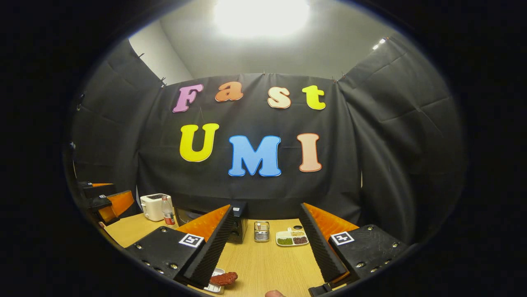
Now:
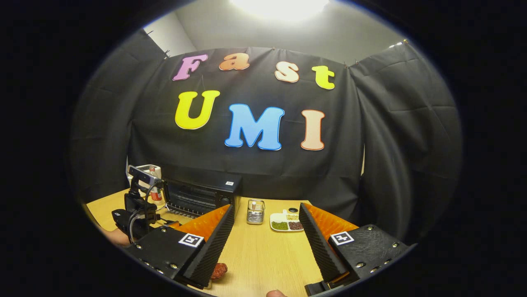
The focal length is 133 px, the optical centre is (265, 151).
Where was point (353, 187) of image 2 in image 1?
[355, 200]
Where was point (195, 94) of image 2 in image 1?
[196, 127]
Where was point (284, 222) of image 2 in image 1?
[289, 238]
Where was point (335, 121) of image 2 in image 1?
[330, 141]
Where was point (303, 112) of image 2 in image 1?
[298, 137]
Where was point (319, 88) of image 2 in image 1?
[311, 109]
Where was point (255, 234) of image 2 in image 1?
[262, 249]
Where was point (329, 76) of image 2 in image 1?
[319, 96]
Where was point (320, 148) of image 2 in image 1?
[318, 168]
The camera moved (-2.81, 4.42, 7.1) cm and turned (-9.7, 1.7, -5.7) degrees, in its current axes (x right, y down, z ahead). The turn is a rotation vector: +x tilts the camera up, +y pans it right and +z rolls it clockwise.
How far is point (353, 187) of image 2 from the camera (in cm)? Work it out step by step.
Same point in image 1: (355, 200)
Lens distortion: too large to triangulate
Estimated depth ≈ 77.0 cm
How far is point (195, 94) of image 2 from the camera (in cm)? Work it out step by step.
Same point in image 1: (196, 127)
Lens distortion: too large to triangulate
Estimated depth ≈ 75.8 cm
